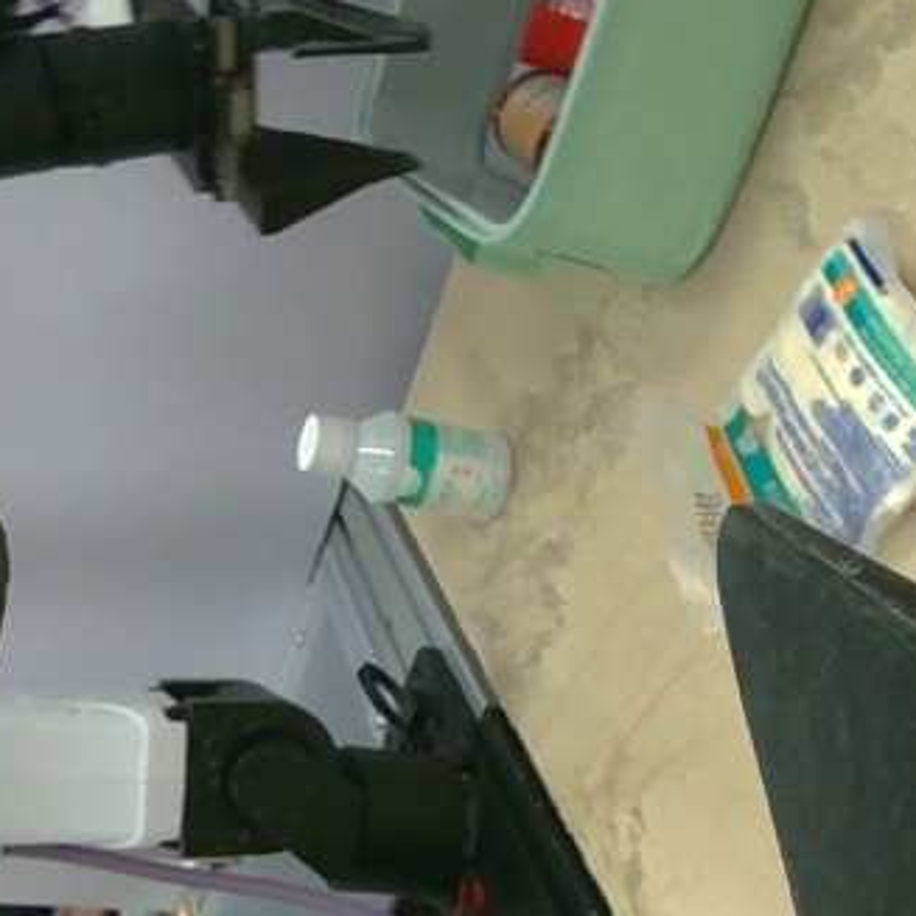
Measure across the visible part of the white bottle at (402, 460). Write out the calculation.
Actual size ≈ 10.5 cm
Opposite edges: (302, 443), (512, 479)
Size in the image = √((512 − 302)² + (479 − 443)²) = 213 px
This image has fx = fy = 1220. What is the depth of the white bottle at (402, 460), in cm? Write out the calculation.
Depth = focal length × actual size / size in the image = 1220 × 10.5 / 213 = 60.1 cm
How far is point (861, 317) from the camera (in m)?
0.37
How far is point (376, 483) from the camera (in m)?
0.59
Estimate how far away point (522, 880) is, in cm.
50.0
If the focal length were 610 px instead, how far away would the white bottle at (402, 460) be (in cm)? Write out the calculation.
Depth = focal length × actual size / size in the image = 610 × 10.5 / 213 = 30.1 cm
